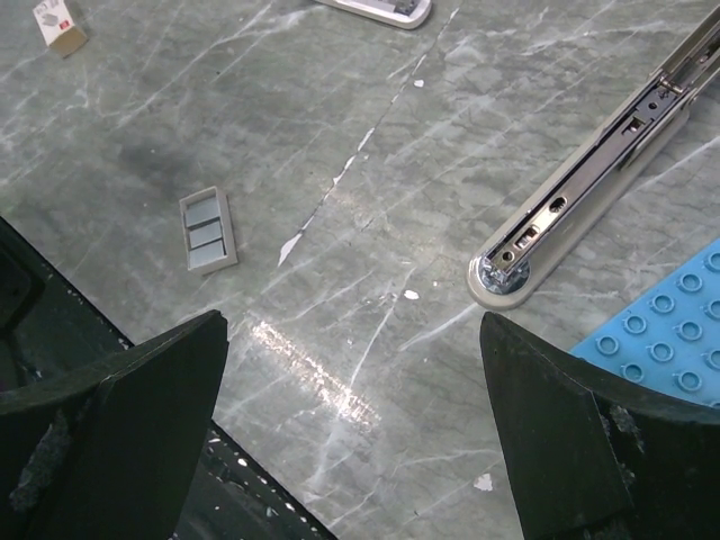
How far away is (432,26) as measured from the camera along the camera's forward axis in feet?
0.989

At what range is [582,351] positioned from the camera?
21.3 centimetres

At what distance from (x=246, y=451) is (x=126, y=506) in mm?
187

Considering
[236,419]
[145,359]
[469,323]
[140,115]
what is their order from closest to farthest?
[145,359] → [469,323] → [236,419] → [140,115]

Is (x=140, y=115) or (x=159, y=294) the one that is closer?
(x=159, y=294)

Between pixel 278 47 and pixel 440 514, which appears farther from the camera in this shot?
pixel 278 47

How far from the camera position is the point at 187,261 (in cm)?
30.9

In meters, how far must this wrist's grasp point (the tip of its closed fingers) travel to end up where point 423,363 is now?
0.112

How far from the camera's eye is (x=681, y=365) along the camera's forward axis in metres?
0.201

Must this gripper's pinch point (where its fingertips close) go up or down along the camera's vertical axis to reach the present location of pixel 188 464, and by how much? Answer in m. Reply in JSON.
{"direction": "down", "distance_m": 0.035}

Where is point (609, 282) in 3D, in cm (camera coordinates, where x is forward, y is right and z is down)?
(23.4, 12.8, 0.8)

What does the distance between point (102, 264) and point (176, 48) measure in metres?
0.186

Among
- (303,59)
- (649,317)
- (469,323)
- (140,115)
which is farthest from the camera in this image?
(140,115)

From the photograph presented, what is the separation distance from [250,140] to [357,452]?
0.223m

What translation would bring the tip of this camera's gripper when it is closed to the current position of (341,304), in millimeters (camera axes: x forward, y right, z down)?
(122, -11, 4)

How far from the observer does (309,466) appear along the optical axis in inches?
9.93

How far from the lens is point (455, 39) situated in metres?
0.294

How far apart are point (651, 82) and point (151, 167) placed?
1.092 feet

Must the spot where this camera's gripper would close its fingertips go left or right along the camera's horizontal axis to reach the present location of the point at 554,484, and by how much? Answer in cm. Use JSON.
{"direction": "right", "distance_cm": 4.3}

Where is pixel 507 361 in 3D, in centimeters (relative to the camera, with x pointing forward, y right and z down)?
(12.1, 3.8, 2.6)

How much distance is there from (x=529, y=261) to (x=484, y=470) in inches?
4.44

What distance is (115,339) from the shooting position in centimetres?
30.7

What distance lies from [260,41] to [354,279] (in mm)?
208

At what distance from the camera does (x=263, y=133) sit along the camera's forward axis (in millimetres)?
317

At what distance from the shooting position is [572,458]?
0.268ft

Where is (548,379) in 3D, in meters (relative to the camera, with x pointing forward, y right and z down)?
(0.093, 0.038, 0.024)

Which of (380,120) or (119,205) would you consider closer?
(380,120)
